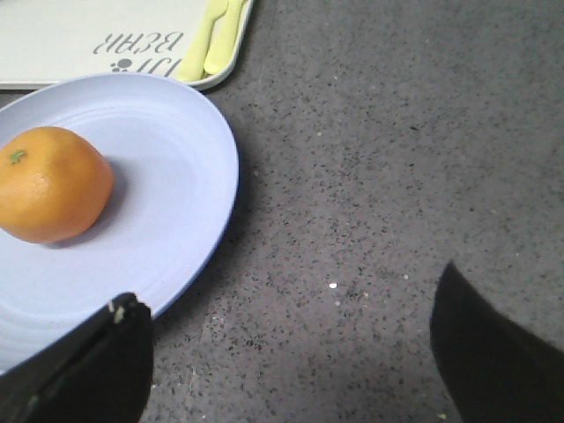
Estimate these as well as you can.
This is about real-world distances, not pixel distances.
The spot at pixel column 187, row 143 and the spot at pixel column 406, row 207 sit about 161 mm from each other.
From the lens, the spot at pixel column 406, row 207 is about 275 mm away.
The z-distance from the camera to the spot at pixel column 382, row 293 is 247 mm.
